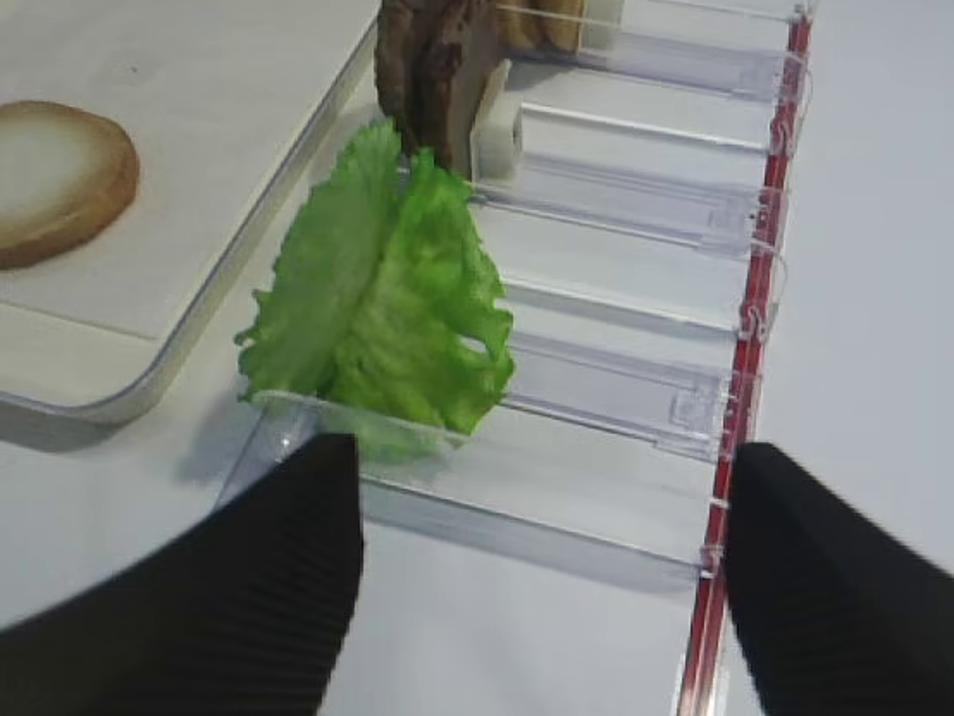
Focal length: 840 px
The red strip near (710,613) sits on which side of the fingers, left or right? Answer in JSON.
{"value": "right"}

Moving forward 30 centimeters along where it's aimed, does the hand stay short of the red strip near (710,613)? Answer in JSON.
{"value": false}

